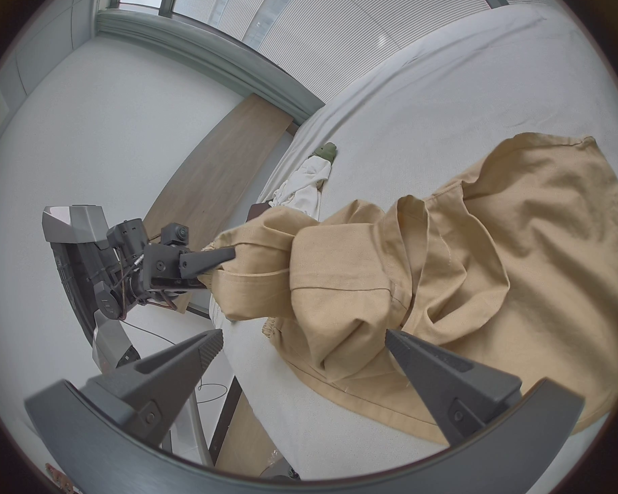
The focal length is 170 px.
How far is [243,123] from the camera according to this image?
96.3cm

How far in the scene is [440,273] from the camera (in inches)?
4.20

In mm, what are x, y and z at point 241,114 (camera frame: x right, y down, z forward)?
(-453, -901, 961)

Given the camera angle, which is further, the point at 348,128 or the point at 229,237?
the point at 348,128

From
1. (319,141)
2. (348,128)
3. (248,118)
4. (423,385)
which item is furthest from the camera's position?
(248,118)

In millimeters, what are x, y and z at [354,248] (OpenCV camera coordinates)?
(38, 1, 143)

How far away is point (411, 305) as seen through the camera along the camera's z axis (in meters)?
0.120

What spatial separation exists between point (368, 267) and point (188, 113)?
1395mm

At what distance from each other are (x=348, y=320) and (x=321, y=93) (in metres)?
1.457

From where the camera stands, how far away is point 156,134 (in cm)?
70.1

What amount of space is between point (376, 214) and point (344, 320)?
0.119 m

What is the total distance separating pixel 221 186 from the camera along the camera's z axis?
0.874 metres

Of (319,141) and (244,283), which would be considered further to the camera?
(319,141)

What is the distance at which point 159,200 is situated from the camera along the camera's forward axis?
2.285 ft

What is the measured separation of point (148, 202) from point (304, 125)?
1111mm

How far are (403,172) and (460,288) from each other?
0.623 ft

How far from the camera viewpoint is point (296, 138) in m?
1.041

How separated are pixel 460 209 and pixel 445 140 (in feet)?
0.523

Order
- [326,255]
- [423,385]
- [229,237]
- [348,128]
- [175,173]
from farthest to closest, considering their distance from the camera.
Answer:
[175,173]
[348,128]
[229,237]
[326,255]
[423,385]

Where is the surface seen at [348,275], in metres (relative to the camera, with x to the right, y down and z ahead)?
(0.029, 0.021, 0.126)

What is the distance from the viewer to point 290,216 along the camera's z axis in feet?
0.617

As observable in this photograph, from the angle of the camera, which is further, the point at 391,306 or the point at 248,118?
the point at 248,118

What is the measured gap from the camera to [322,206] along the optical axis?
36.2 cm
